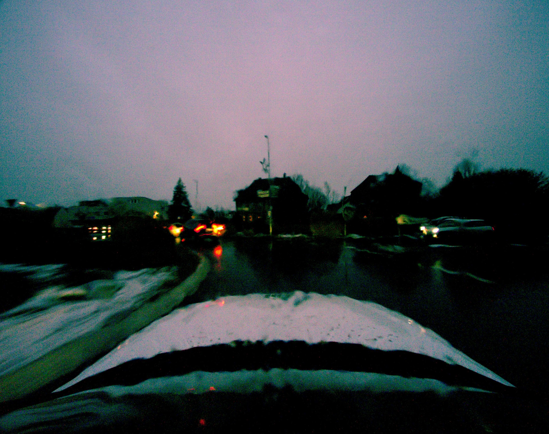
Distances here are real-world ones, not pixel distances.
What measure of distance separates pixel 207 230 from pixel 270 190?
6.37 m

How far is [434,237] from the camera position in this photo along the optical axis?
424 inches

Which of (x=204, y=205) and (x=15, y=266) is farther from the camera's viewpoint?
(x=204, y=205)

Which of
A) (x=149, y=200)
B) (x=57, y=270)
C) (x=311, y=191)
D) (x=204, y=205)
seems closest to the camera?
(x=57, y=270)

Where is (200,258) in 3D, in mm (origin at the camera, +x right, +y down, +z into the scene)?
(-2715, 1445, 7131)

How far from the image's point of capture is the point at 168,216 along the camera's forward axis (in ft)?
188

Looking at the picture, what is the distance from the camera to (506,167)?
1038 inches

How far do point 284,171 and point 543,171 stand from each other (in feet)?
106

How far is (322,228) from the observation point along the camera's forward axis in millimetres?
16086

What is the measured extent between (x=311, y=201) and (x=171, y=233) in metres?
20.6

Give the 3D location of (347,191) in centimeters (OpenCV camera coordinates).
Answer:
(529, -188, 1584)

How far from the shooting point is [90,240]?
890 centimetres

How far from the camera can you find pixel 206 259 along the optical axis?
7.11 meters

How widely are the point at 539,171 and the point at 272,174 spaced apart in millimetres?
34219

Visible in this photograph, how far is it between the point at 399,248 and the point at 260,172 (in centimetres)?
1212

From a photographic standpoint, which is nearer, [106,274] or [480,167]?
[106,274]

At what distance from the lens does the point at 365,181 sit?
39784mm

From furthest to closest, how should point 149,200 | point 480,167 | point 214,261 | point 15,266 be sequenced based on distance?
point 149,200 → point 480,167 → point 214,261 → point 15,266

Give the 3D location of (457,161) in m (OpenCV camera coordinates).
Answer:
(15.49, -4.60, 17.77)

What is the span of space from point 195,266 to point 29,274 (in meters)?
3.08

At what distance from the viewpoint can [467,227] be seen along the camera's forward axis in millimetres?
12346

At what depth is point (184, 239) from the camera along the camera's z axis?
7.38 m

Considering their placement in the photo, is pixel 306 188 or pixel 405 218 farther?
pixel 306 188
